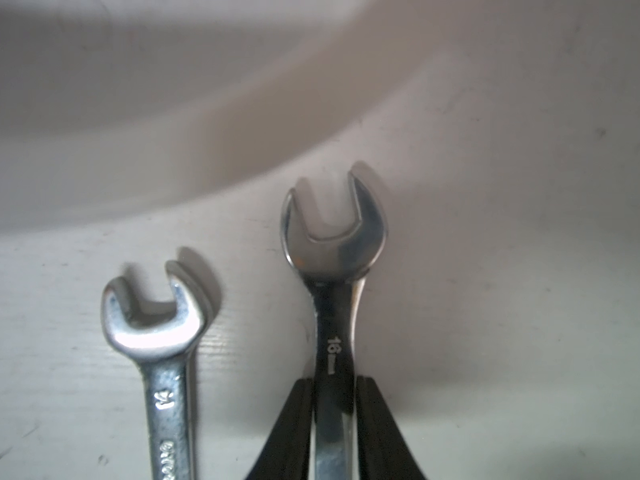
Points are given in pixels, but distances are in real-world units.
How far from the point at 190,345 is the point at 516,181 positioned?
0.12m

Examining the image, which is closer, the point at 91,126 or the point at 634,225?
the point at 91,126

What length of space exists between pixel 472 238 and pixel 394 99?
50 millimetres

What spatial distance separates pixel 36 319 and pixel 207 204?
0.06 m

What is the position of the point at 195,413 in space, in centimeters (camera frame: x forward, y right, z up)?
(9.5, -4.3, -5.6)

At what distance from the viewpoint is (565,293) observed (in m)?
0.10

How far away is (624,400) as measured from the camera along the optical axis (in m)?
0.11

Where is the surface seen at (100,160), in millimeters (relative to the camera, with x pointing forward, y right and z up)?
(75, -60, 20)

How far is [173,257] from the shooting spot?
0.08m

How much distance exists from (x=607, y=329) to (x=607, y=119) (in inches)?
2.93

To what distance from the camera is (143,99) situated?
73 millimetres

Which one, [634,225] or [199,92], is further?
[634,225]

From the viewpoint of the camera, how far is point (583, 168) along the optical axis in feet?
0.29

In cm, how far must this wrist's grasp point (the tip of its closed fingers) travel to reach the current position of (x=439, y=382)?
4.2

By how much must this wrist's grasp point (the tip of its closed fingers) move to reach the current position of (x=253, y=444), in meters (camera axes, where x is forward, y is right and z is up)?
(0.003, -0.028, -0.019)

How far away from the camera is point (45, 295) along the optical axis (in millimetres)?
82

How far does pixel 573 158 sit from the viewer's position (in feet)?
0.29

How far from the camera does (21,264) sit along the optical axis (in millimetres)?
79

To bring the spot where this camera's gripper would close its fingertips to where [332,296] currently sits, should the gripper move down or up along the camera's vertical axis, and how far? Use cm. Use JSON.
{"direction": "up", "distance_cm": 3.3}

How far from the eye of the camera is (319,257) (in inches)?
3.31

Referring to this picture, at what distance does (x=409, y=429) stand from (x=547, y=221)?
0.09 metres

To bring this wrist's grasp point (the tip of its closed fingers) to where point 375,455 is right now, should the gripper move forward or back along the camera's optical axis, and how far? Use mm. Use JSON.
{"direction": "back", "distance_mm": 32}

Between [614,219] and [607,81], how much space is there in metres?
0.04

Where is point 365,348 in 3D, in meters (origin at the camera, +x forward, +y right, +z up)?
(0.096, 0.016, -0.036)

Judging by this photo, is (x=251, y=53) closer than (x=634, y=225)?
Yes
